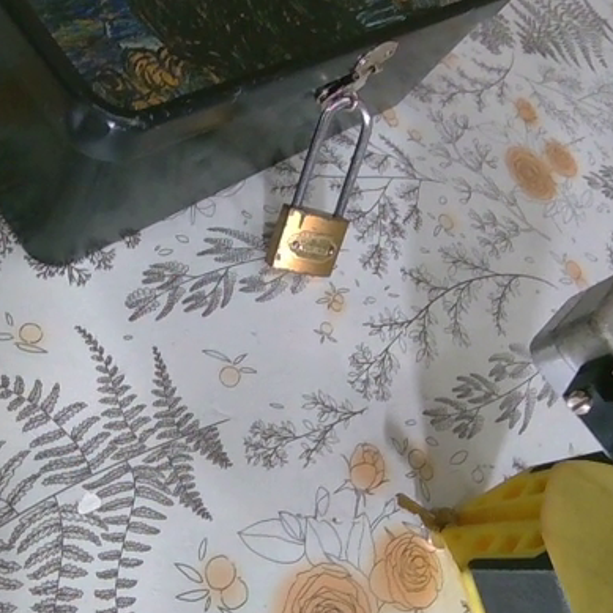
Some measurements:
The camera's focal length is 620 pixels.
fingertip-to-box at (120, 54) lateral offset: left 1 inch
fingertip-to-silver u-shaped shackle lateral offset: right 2 inches
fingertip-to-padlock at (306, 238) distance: 7 inches
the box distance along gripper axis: 4 inches
